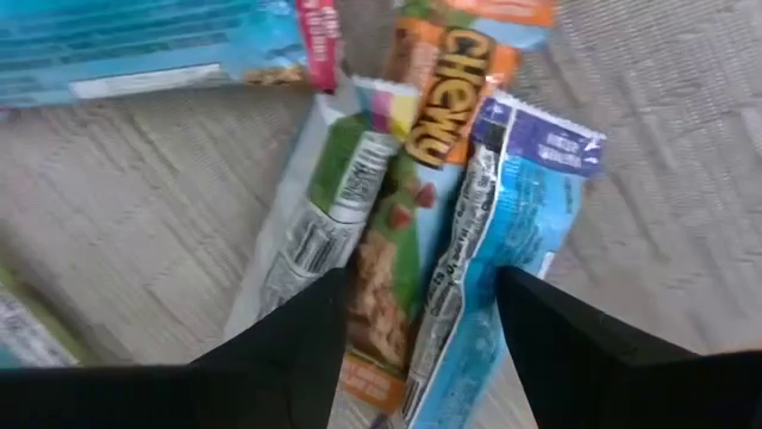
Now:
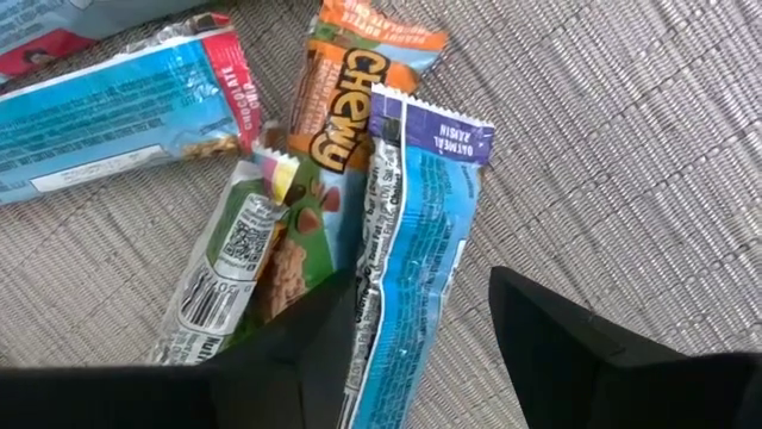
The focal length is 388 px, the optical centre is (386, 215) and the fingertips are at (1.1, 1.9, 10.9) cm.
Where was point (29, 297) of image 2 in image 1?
[52, 200]
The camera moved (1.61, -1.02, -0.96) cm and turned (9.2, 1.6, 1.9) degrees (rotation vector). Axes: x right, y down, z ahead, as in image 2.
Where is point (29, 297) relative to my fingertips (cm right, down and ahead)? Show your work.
Match in image 1: (52, 200)
Lens distortion: small
With the camera's turn undone = (52, 200) rotated by (-9.2, -1.6, -1.9) degrees = (30, 275)
Shift in y = 275 - 297 = -22 px
Pixels from centre = 275 - 215 = 60 px
Depth = (focal length * move down - pixels from centre * move ahead) / shift = (388 * (-1.02) - 60 * (-0.96)) / (-22) = (-395.76 - (-57.6)) / (-22) = -338.16 / (-22) = 15.4 cm
Right of the camera ≈ -14.4 cm
Down from the camera ≈ 3.3 cm
Offset = (right, down, depth) - fingertips = (-14.4, 3.3, 15.4) - (1.1, 1.9, 10.9) = (-15.5, 1.4, 4.5) cm
Between the fingers? no
